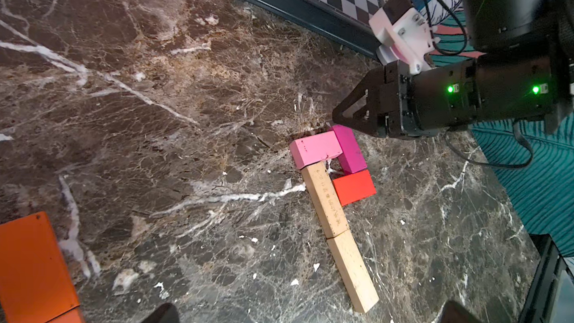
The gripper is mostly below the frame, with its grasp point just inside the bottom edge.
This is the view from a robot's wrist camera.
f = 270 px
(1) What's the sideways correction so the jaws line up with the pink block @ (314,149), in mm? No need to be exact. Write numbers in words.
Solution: right: eight millimetres
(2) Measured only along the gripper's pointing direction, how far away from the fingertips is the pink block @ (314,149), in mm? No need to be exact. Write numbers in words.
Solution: two hundred sixteen millimetres
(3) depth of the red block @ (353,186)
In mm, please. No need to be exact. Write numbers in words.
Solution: three hundred thirteen millimetres
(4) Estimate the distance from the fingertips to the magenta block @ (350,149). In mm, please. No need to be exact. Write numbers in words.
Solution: two hundred fifty-three millimetres
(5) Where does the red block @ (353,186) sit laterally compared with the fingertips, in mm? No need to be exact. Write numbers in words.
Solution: right: fifty-five millimetres
